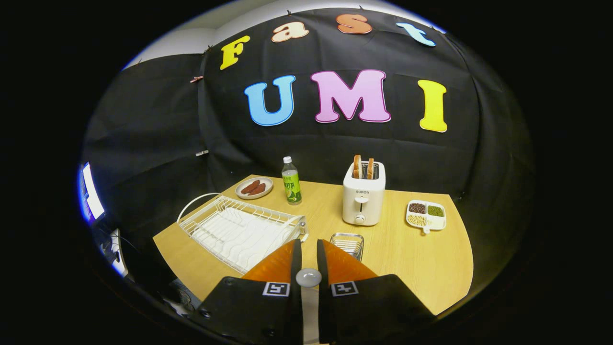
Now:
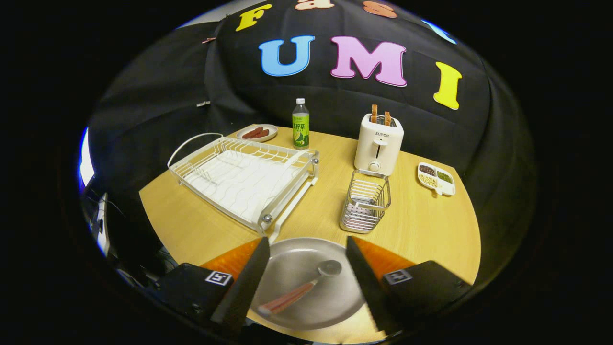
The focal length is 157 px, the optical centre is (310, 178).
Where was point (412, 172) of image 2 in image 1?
[401, 213]
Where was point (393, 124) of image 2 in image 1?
[376, 175]
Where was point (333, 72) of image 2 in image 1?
[317, 117]
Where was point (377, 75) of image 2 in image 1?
[360, 114]
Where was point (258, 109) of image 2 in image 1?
[254, 158]
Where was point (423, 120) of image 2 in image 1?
[410, 153]
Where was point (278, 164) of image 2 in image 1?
[273, 224]
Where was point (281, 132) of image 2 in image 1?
[276, 185]
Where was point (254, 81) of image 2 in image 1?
[245, 130]
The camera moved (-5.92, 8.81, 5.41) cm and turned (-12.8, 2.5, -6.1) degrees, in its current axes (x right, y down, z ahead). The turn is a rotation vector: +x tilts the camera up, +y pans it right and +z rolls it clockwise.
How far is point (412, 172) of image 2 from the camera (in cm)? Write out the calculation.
Same point in image 1: (401, 213)
Lens distortion: too large to triangulate
Estimated depth ≈ 45.5 cm
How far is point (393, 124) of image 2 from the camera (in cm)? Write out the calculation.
Same point in image 1: (376, 175)
Lens distortion: too large to triangulate
Estimated depth ≈ 40.5 cm
